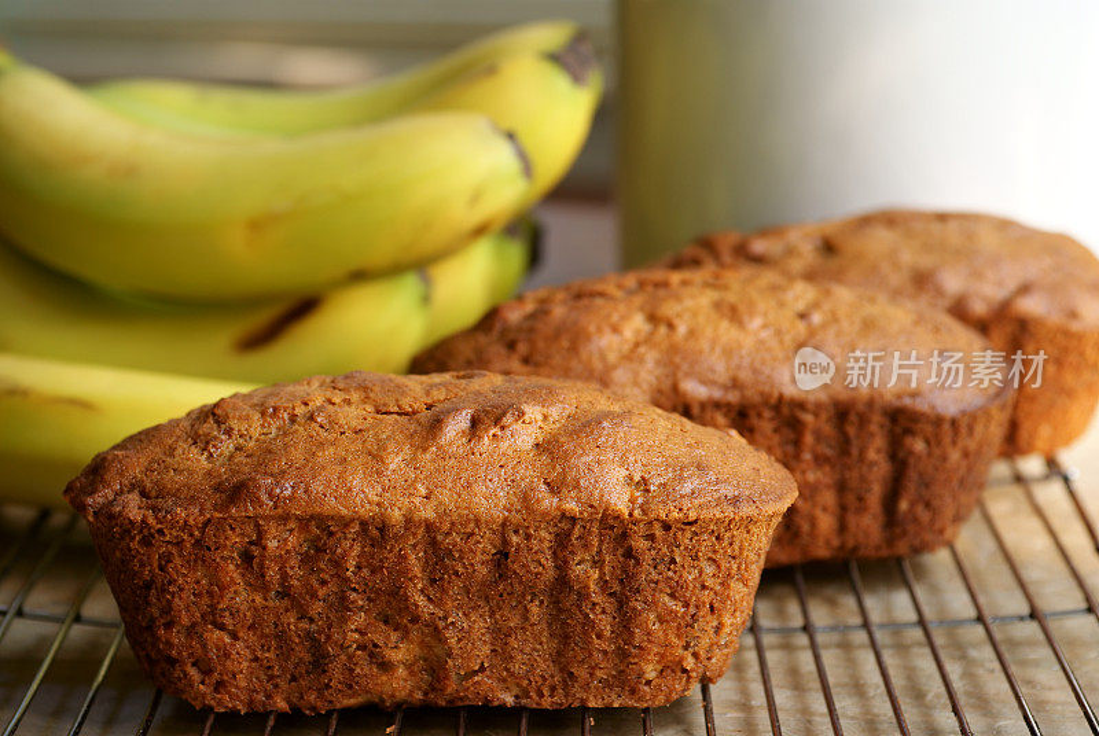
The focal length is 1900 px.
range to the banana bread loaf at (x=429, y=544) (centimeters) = 33
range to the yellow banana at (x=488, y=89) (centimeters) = 45
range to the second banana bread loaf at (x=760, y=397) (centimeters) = 38
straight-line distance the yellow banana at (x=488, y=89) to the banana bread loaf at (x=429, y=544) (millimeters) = 149
